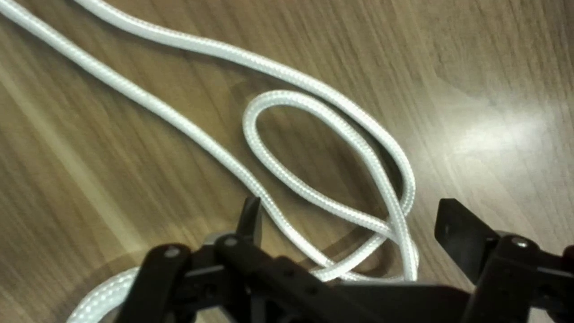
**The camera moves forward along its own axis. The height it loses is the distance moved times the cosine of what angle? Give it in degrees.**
about 15 deg

